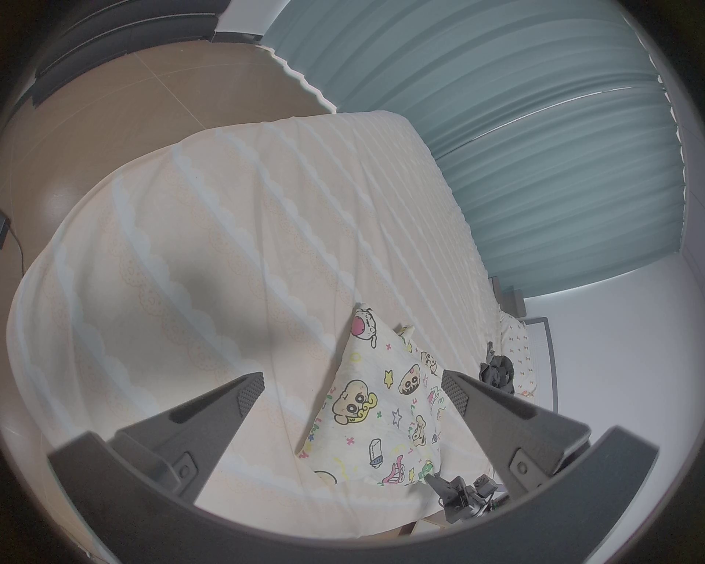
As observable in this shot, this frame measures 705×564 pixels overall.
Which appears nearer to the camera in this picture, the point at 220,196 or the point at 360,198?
the point at 220,196

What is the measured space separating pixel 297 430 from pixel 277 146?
0.34 metres

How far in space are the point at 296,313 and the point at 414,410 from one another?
0.716 ft

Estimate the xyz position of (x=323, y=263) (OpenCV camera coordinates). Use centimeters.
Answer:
(-3.4, -2.3, 23.2)

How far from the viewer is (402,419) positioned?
8.18 inches

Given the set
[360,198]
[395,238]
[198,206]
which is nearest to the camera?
[198,206]

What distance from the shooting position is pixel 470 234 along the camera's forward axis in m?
1.10

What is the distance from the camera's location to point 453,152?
3.410ft

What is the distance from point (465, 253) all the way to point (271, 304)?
909mm

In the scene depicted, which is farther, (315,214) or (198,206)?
(315,214)

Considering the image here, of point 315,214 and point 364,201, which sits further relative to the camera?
point 364,201

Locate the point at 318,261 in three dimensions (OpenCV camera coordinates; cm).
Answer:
(-4.0, -2.4, 22.7)

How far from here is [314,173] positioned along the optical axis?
258 mm

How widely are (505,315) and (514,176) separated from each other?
3.589 feet

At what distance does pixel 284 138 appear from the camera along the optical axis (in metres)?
0.23

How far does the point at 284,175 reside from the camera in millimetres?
220

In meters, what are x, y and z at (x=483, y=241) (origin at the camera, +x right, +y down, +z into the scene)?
(1.135, -0.345, 1.408)

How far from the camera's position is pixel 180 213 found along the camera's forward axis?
128 mm

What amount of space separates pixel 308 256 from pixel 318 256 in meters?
0.01

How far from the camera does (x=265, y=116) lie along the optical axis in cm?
75.0

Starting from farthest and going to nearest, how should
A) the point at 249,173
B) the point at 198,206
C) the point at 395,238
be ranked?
1. the point at 395,238
2. the point at 249,173
3. the point at 198,206

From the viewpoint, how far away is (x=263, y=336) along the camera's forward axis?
16.1cm

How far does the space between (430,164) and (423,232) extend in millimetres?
626
